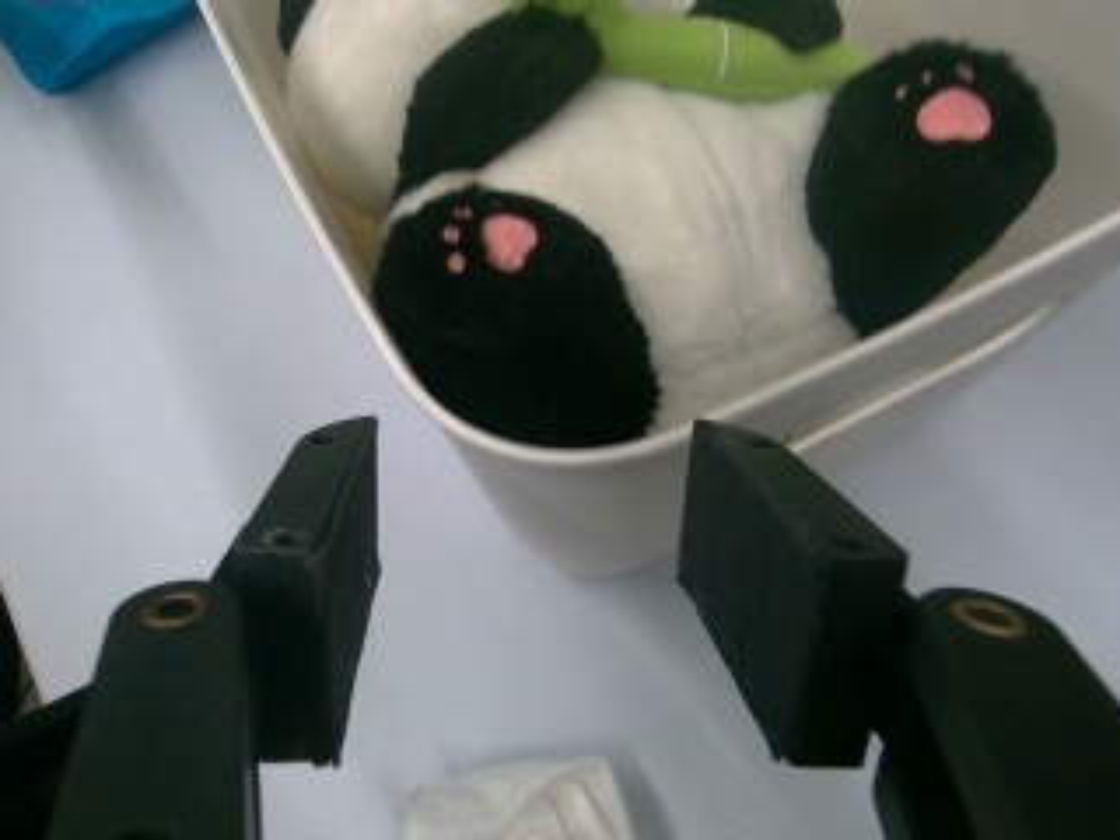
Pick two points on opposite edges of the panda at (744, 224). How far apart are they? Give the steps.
Actual size ~ 13.3 cm
Edge pixels: (386, 224), (1006, 224)
Size in pixels = 1006 - 386 = 620 px
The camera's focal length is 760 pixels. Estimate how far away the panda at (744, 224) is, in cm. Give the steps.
Depth = focal length * actual size / size in pixels = 760 * 13.3 / 620 = 16.3 cm
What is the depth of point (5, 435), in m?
0.33
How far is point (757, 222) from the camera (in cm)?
17.7
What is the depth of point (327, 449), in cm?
9.6
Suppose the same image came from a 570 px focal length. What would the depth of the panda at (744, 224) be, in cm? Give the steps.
Depth = focal length * actual size / size in pixels = 570 * 13.3 / 620 = 12.2 cm
